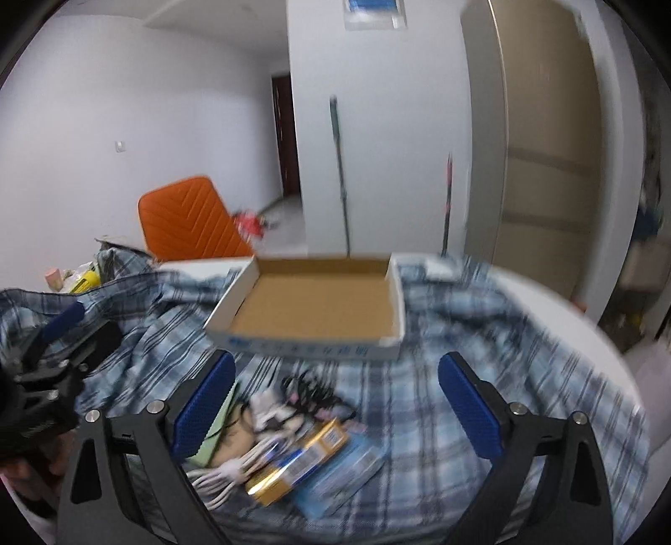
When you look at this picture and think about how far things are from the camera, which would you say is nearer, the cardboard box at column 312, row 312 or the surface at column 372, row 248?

The cardboard box at column 312, row 312.

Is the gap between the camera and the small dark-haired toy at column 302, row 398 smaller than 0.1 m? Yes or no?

no

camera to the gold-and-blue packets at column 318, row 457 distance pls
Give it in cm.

Somewhere near 15.6 cm.

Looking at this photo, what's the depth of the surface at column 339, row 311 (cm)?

Approximately 36.7 cm.

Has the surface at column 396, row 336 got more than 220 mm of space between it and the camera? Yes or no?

yes

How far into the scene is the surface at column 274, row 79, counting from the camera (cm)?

315.2 cm, roughly.

